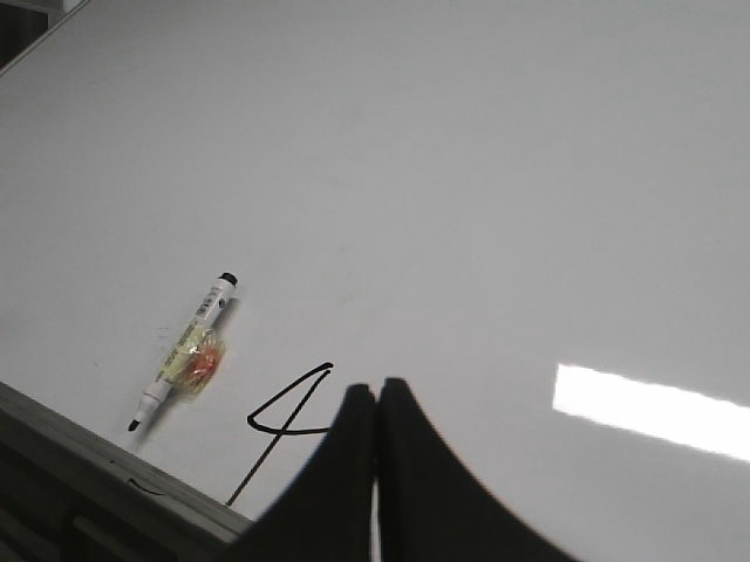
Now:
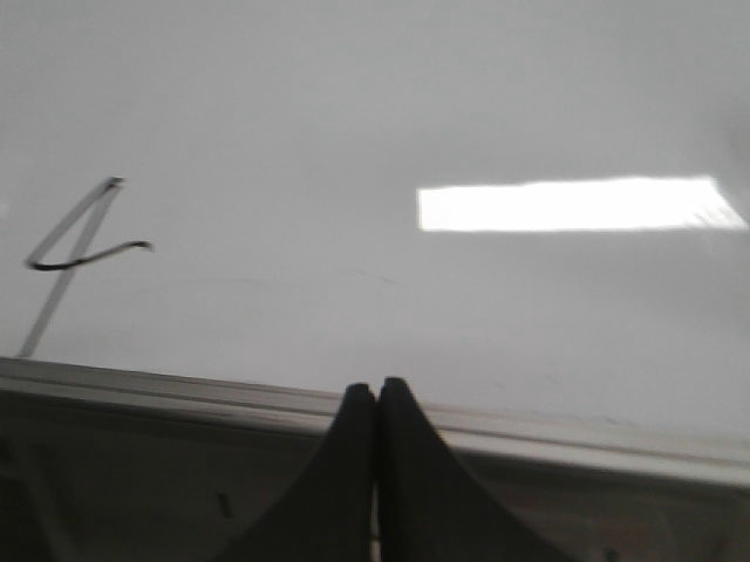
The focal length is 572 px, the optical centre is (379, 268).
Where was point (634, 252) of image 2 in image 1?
out of view
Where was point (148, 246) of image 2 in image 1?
hidden
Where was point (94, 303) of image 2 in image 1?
[290, 473]
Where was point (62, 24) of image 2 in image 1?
[318, 221]
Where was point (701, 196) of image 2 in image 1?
out of view
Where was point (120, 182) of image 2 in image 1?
[330, 366]
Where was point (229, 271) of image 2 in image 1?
hidden
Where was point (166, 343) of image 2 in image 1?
hidden
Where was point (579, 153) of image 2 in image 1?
out of view
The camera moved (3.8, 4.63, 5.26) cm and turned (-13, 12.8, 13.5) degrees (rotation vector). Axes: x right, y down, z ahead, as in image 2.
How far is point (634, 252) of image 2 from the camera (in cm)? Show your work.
Match in image 1: out of view, so can't triangulate
Depth by eye ≈ 26.2 cm
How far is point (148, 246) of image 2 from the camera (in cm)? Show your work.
Match in image 1: hidden, so can't triangulate
Depth by eye ≈ 31.5 cm
